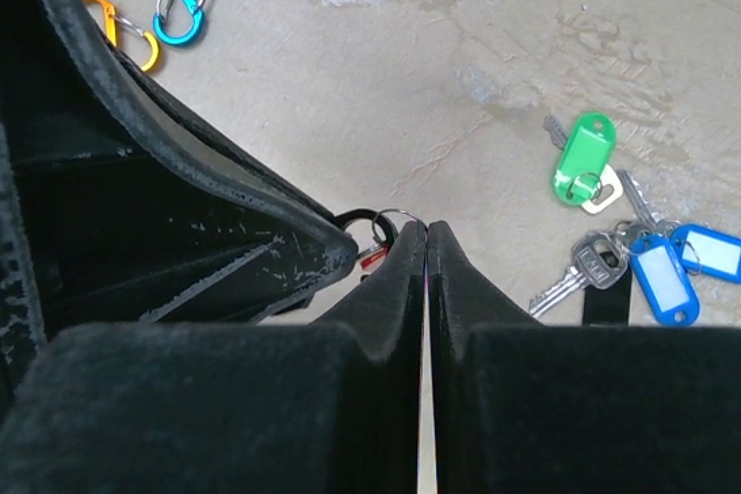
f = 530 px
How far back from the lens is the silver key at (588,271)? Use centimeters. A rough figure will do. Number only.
26
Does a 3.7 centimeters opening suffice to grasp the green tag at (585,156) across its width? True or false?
True
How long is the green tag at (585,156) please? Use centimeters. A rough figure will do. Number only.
5
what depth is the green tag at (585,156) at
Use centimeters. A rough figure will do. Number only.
26
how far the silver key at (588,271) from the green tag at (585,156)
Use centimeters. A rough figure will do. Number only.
6
